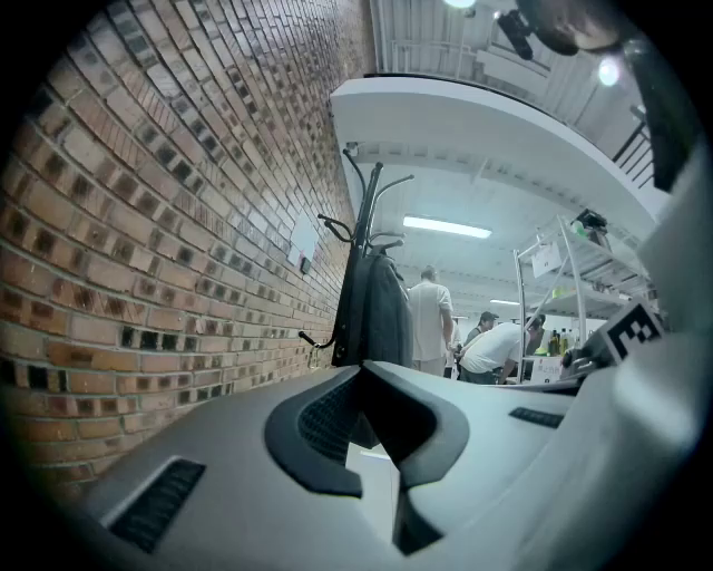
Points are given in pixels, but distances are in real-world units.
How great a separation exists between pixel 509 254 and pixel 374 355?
381.9 cm

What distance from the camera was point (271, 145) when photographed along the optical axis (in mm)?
540

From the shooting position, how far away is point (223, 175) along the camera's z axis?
39.0cm

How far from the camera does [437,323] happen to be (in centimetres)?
139.9

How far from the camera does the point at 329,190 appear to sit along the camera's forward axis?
1199mm

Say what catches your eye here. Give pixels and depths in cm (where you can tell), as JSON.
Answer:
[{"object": "long strip light", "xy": [446, 226], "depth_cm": 191.6}, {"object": "white overhang", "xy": [478, 122]}]

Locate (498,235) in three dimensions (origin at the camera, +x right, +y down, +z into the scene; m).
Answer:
(2.373, -0.803, 2.296)

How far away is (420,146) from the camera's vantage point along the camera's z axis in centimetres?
140.7

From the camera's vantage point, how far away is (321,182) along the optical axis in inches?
41.36

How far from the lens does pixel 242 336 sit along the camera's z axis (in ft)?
1.901

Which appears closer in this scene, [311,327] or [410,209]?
[311,327]

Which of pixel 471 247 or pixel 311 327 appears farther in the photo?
pixel 471 247

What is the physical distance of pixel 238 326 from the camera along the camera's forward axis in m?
0.559

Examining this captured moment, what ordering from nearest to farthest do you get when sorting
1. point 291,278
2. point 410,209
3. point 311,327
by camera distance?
point 291,278
point 311,327
point 410,209

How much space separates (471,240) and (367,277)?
125.30 inches

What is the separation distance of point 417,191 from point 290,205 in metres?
1.849

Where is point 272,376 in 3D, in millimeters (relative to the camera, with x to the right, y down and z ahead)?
(-463, 505, 784)

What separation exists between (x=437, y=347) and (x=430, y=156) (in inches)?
76.92
